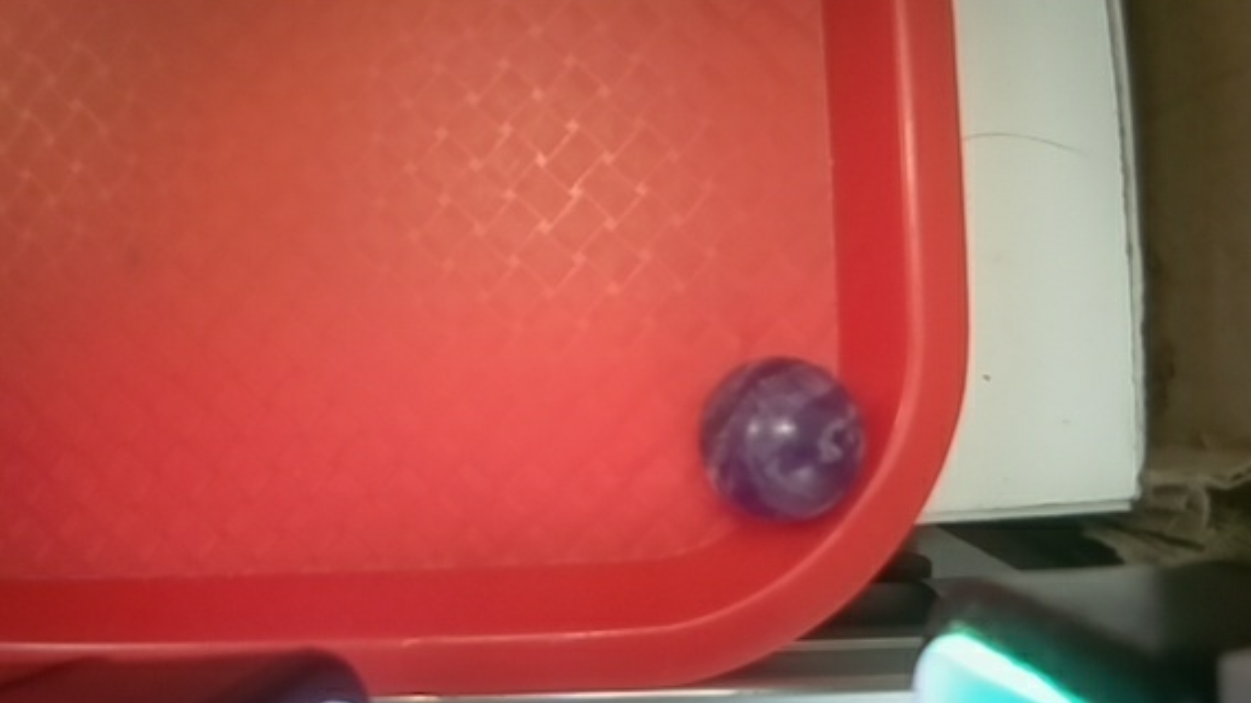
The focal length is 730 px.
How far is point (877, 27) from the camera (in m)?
0.117
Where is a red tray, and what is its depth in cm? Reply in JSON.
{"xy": [404, 206], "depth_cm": 12.8}
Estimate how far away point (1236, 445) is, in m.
0.125
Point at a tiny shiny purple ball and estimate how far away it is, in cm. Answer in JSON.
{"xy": [778, 430], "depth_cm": 10.6}
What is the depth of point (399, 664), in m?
0.116
